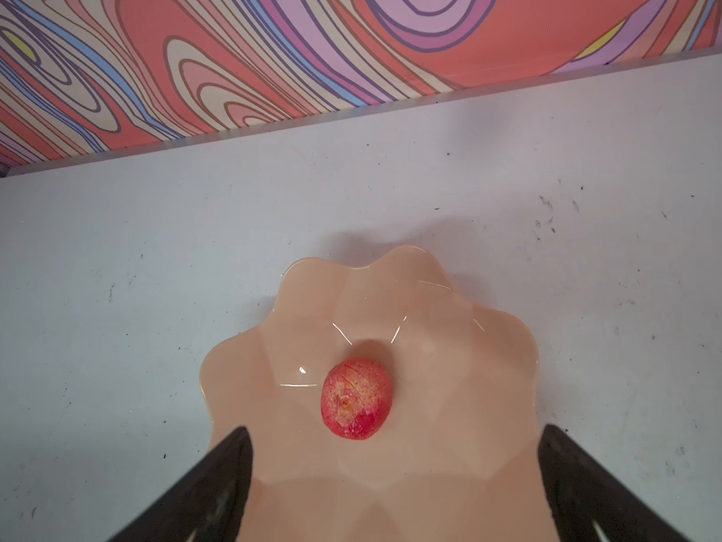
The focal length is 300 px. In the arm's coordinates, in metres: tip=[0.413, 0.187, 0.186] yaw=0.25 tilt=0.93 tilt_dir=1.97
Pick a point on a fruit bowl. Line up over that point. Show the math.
Fruit bowl: at (442, 478)
Spot straight below the gripper: (428, 431)
Error right in the image ≈ 0.009 m
Error up in the image ≈ -0.029 m
Image right, in the arm's axes = (cos(yaw), sin(yaw)) = (cos(0.25), sin(0.25)) = (0.969, 0.247)
Image up, in the arm's axes = (-sin(yaw), cos(yaw)) = (-0.247, 0.969)
Move = error right * image right + error up * image up = 0.009 * (0.969, 0.247) + (-0.029) * (-0.247, 0.969) = (0.016, -0.026) m
New position = tip + move = (0.413, 0.187) + (0.016, -0.026) = (0.429, 0.161) m
Distance to move = sqrt(0.016^2 + (-0.026)^2) = 0.031 m
Lined up before the move (within 0.02 m)? 0.031 >= 0.02, so no
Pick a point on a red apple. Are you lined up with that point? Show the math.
Red apple: at (358, 386)
Spot straight below the gripper: (428, 431)
Error right in the image ≈ -0.045 m
Error up in the image ≈ 0.028 m
Image right, in the arm's axes = (cos(yaw), sin(yaw)) = (cos(0.25), sin(0.25)) = (0.969, 0.247)
Image up, in the arm's axes = (-sin(yaw), cos(yaw)) = (-0.247, 0.969)
Move = error right * image right + error up * image up = -0.045 * (0.969, 0.247) + 0.028 * (-0.247, 0.969) = (-0.051, 0.016) m
New position = tip + move = (0.413, 0.187) + (-0.051, 0.016) = (0.362, 0.203) m
Distance to move = sqrt((-0.051)^2 + 0.016^2) = 0.053 m
Lined up (within 0.02 m)? 0.053 >= 0.02, so no
